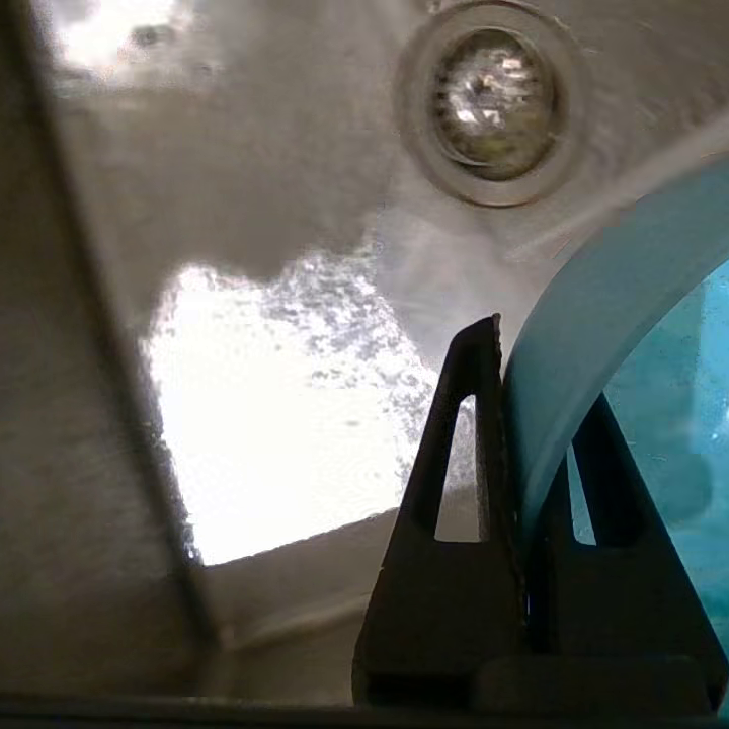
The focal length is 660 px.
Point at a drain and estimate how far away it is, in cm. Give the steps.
Pixel: (493, 77)
Edges: (399, 104), (584, 104)
Size in the image = 584 - 399 = 185 px
Actual size ~ 11.2 cm
Distance from the camera = focal length * actual size / size in the image = 660 * 11.2 / 185 = 40.0 cm
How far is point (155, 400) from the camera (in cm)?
35.8
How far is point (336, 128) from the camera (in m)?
0.366
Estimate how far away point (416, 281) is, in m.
0.385
